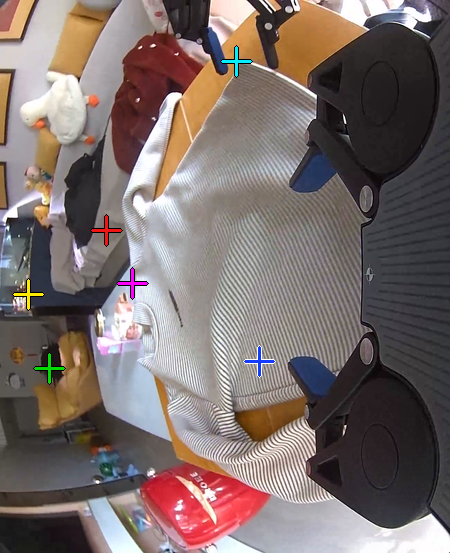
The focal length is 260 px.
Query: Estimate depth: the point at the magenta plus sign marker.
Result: It's about 83.1 cm away.
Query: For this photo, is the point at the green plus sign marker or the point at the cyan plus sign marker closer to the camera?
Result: Closer: the point at the cyan plus sign marker
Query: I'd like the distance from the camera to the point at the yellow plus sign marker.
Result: Close to 184.9 cm.
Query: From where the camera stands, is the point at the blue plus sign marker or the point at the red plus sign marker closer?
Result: The point at the blue plus sign marker is closest.
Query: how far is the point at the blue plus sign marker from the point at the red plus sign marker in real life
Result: The distance is about 140.4 cm.
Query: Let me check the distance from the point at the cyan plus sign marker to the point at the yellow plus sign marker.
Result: Estimated: 248.3 cm.
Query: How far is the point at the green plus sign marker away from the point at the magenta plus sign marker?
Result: Roughly 327.8 cm in a straight line.
